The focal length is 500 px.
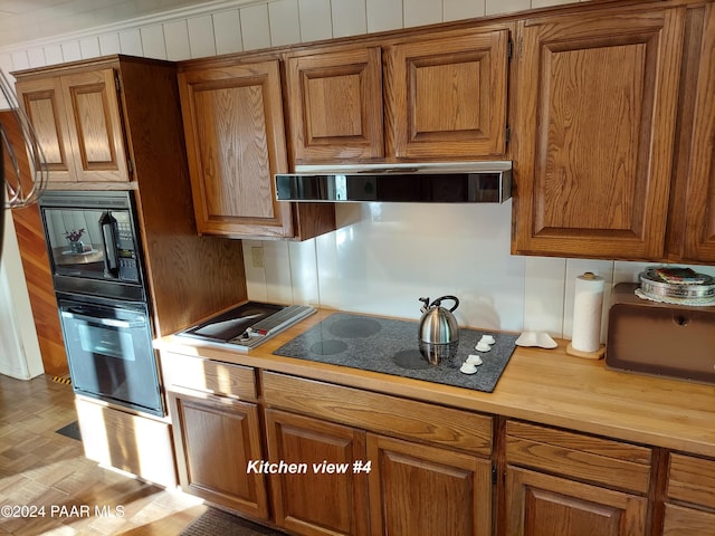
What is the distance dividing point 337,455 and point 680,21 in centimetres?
176

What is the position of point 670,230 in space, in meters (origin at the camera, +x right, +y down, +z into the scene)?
(0.94, -0.11, 1.50)

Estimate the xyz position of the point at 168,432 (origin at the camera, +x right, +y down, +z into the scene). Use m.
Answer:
(-0.88, 0.77, 2.32)

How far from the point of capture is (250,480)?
7.02 feet

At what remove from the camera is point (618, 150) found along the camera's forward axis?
1502mm

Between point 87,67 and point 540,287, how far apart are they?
2.00 metres

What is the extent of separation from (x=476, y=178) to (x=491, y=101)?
29cm

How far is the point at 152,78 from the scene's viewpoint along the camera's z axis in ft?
6.69

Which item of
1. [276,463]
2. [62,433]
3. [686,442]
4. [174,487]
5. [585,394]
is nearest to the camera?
[686,442]

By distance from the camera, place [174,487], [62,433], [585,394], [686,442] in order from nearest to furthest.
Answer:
1. [686,442]
2. [585,394]
3. [174,487]
4. [62,433]

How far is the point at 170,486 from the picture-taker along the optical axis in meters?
2.44

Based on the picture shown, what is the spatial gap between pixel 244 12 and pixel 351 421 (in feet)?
6.11

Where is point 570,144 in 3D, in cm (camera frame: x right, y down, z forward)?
(66, -38, 155)

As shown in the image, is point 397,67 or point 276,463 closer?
point 397,67

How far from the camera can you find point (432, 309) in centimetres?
198

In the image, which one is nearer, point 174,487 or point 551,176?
point 551,176

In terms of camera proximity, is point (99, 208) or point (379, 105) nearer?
point (379, 105)

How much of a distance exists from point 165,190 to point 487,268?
1408 mm

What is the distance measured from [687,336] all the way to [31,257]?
4227 millimetres

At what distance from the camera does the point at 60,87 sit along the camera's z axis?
2.08 meters

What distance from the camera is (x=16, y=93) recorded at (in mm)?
2311

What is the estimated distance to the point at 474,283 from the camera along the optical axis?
2.11m

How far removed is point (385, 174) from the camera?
1638 mm
